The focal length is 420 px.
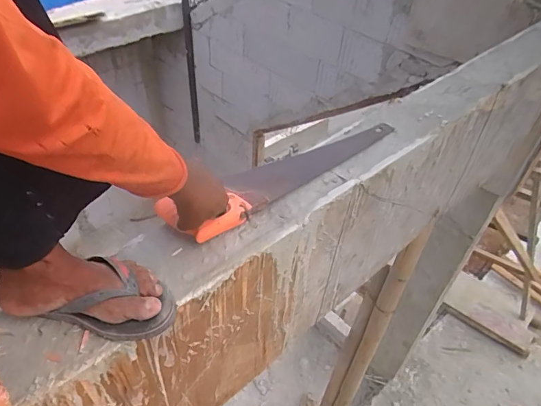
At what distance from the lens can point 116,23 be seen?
2.404m

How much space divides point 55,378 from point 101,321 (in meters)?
0.081

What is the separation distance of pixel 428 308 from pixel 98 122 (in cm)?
224.7

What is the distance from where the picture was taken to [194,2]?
260.4cm

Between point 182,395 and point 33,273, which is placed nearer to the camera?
point 33,273

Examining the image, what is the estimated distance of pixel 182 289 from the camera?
0.582 meters

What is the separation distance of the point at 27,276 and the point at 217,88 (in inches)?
94.83

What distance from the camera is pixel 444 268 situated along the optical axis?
212.6 cm

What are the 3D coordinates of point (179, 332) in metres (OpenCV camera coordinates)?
(-0.131, 0.188, 0.592)

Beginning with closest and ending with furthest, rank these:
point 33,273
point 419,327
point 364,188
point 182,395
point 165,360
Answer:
1. point 33,273
2. point 165,360
3. point 182,395
4. point 364,188
5. point 419,327

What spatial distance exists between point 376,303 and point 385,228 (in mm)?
726

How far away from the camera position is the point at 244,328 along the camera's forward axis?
2.360 ft

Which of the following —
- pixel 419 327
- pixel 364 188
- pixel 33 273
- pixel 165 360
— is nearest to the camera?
pixel 33 273

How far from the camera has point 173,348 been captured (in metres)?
0.600

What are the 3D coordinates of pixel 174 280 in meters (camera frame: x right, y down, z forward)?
(-0.138, 0.112, 0.592)

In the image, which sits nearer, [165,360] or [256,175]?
[165,360]

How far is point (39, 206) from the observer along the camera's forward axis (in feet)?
1.451

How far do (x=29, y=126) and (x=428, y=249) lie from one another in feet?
6.828

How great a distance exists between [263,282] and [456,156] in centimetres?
62.5

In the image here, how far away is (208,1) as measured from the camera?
246.8 cm

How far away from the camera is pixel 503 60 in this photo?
112.4 centimetres

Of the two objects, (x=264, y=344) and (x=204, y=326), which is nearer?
(x=204, y=326)

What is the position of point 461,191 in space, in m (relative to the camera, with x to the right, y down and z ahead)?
(0.529, -0.028, 1.241)
